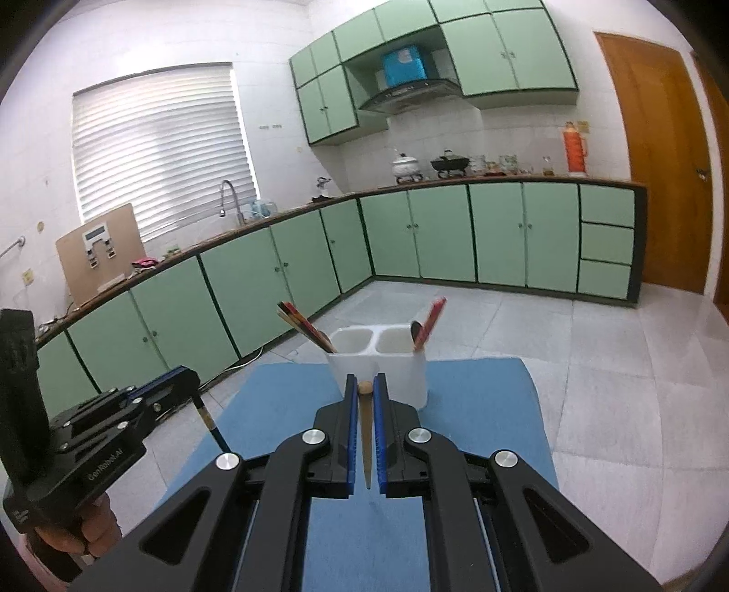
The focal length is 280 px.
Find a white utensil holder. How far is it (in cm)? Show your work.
Location: (370, 350)
Edges: (330, 368), (425, 366)
Apparent span = √((425 - 330)² + (368 - 366)²) = 95 px
Actual span ≈ 14.1 cm
Depth = focal length × actual span / apparent span = 280 × 14.1 / 95 = 41.6 cm
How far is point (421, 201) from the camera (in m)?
1.843
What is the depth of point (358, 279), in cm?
232.4
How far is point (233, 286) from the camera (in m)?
1.482
